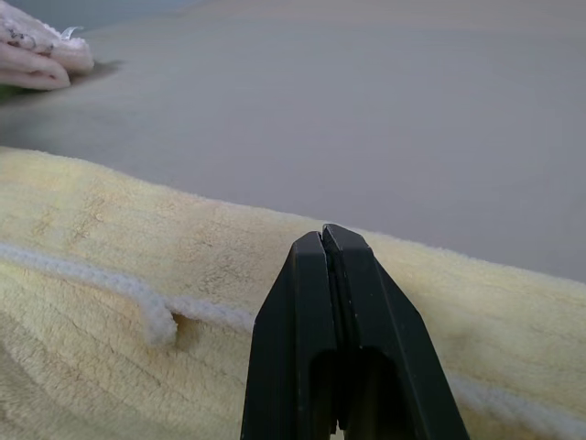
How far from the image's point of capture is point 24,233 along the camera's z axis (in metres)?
0.179

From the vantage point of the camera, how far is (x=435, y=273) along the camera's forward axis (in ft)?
0.425

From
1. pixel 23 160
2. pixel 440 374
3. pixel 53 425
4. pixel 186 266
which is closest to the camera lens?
pixel 440 374

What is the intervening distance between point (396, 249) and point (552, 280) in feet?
0.171

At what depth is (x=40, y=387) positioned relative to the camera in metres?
0.114

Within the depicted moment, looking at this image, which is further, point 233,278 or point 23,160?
point 23,160

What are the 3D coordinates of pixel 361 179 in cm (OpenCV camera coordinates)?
(3.9, -2.1, 20.1)

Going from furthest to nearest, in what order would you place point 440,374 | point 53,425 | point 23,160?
point 23,160
point 53,425
point 440,374

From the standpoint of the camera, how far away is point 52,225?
181 mm

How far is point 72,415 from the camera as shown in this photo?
10.8cm

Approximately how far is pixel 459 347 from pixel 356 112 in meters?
0.200

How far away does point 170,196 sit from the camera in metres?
0.191

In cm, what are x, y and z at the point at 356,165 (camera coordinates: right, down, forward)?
(3.9, -3.1, 21.3)

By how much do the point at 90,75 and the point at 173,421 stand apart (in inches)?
18.38

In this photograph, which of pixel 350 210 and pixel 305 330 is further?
pixel 350 210

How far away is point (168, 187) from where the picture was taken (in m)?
0.213

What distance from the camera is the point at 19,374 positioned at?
117 millimetres

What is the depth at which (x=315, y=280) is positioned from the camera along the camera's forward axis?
0.228 feet

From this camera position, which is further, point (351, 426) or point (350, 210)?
point (350, 210)

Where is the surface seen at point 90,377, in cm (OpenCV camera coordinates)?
(-6.4, 5.1, 11.6)

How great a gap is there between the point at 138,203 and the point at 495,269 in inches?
6.48

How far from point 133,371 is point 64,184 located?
13.9 cm

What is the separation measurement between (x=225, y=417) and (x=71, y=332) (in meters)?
0.065
